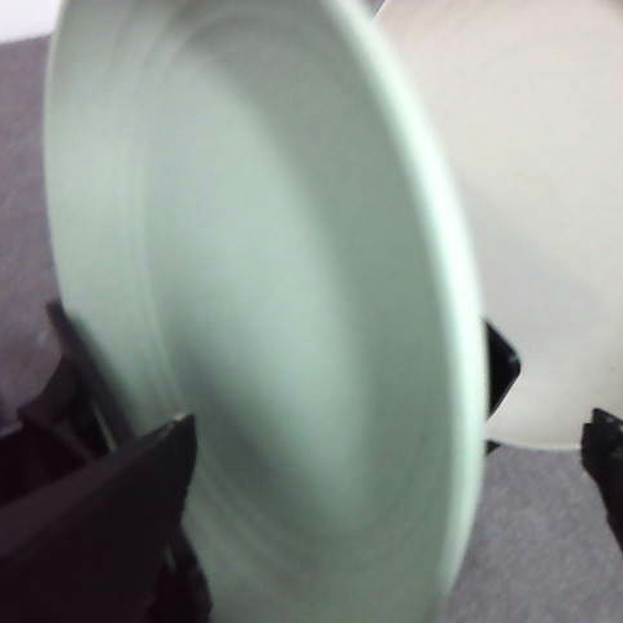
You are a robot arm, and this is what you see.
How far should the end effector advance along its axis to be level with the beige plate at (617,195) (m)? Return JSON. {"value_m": 0.101}
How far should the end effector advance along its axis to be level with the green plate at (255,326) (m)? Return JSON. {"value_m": 0.035}
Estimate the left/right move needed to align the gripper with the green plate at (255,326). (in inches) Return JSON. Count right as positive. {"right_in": -1.5}
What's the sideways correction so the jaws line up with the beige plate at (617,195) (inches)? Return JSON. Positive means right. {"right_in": 3.2}
